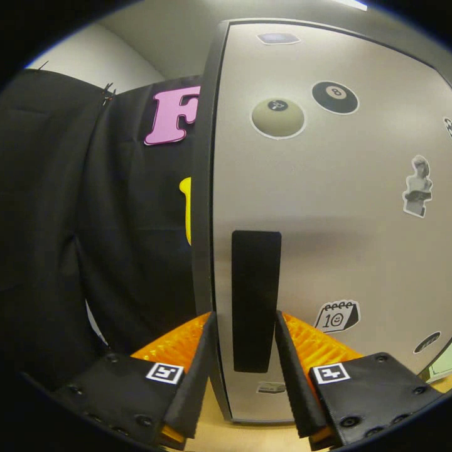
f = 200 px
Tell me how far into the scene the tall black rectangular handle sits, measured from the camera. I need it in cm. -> approx. 14.1 centimeters
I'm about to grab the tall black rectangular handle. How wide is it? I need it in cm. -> approx. 3.4 centimeters
